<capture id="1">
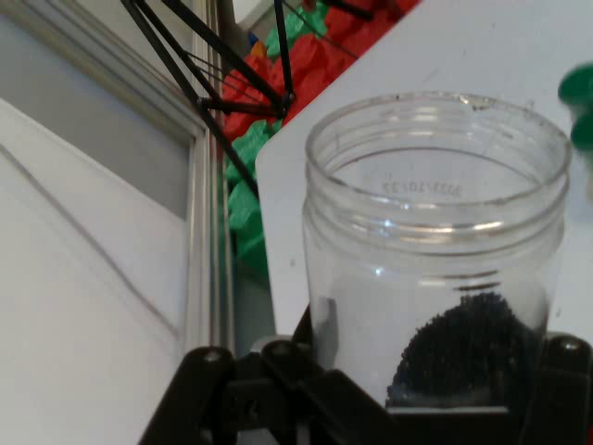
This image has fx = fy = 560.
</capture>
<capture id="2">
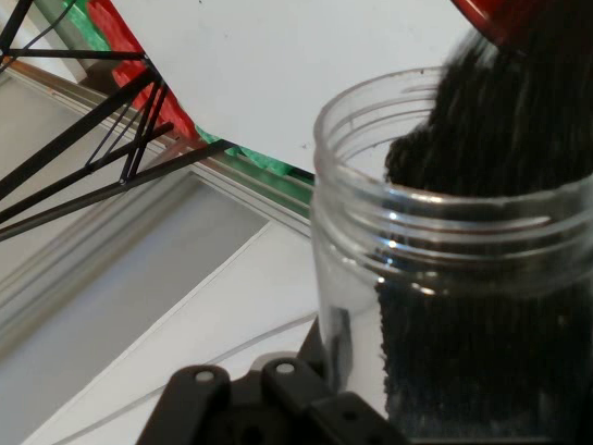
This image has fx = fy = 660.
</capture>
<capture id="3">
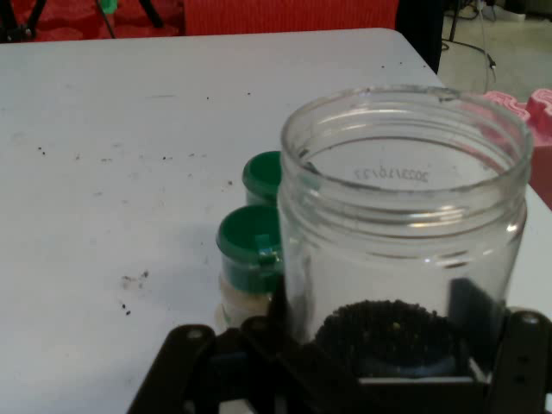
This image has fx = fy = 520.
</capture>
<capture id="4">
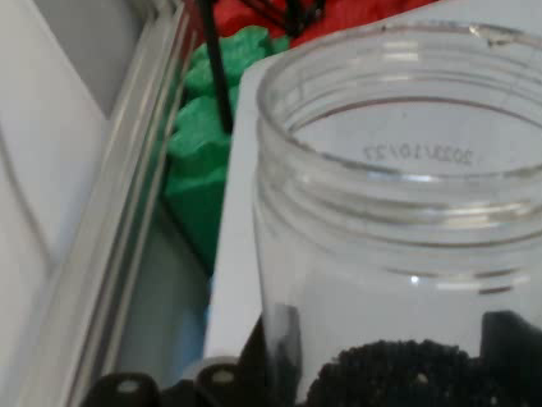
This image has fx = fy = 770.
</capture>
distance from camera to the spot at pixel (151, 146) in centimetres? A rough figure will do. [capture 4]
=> 90 cm
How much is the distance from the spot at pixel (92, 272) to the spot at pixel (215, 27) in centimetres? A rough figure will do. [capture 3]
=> 48 cm
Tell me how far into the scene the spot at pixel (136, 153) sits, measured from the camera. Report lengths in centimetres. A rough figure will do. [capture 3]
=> 46 cm
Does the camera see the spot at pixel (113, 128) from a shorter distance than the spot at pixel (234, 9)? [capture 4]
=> yes
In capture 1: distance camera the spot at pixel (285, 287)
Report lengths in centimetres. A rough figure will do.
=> 68 cm
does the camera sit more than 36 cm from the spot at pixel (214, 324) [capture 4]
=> yes
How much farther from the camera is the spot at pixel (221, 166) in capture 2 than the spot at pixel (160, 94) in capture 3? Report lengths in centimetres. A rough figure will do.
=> 53 cm
